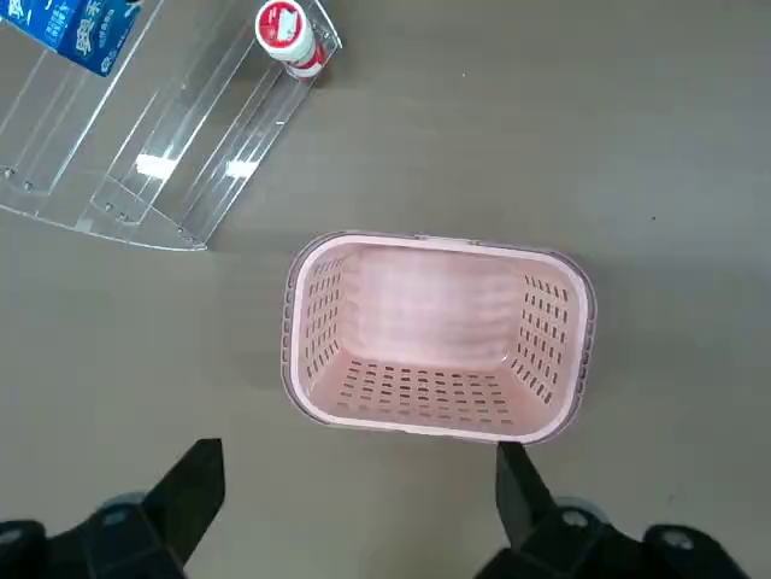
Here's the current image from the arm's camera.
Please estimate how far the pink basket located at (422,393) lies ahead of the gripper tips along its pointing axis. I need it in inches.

Close to 15.4 in.

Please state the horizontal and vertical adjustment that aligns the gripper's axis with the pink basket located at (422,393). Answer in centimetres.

Shift 4.3 cm to the right and 11.6 cm down.

